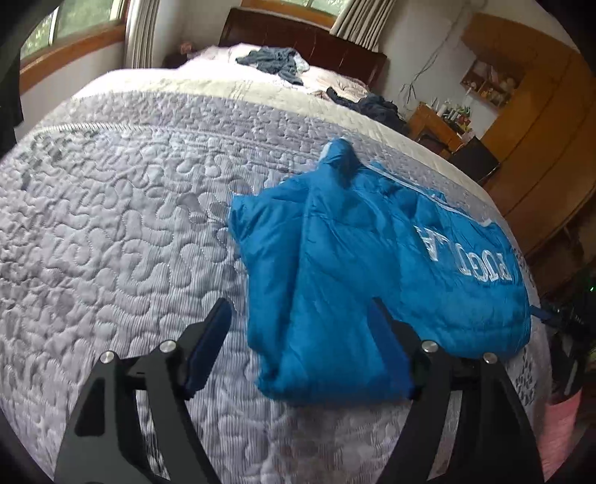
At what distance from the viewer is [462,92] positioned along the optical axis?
6.483ft

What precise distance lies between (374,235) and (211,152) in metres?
0.228

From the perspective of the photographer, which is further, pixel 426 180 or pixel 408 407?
pixel 426 180

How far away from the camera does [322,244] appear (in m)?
0.164

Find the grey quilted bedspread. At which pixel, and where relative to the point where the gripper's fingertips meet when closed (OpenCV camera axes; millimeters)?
[123, 231], offset (-166, -49, 42)

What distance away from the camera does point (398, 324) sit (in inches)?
3.49

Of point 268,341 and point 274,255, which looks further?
point 274,255

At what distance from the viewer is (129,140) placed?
9.21 inches

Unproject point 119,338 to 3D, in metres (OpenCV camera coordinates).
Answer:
(-0.137, 0.072, 0.127)

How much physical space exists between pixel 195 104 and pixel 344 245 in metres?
0.380

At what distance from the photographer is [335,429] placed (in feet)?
0.461

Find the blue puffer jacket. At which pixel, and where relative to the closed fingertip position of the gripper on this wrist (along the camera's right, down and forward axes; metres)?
[357, 268], offset (0.042, -0.019, 0.030)

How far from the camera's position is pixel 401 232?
192mm

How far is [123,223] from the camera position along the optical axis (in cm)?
17.6

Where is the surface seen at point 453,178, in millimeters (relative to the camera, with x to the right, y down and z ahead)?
(502, -218, 597)

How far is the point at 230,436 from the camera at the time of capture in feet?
0.392

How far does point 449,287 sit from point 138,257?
0.923 ft

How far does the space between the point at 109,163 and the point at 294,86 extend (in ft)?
5.906

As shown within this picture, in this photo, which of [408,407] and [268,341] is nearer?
[268,341]
